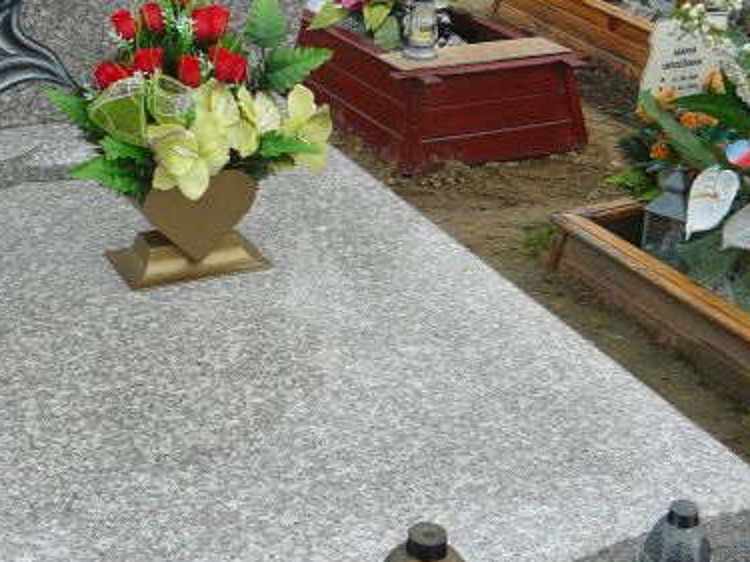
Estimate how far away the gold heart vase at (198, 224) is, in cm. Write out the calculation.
Edges: (108, 261), (247, 238)
Physical size ≈ 23.4 cm
Apparent size = √((247 − 108)² + (261 − 238)²) = 141 px
Focal length ≈ 1290 px
Distance from the camera = focal length × physical size / apparent size = 1290 × 23.4 / 141 = 214.1 cm
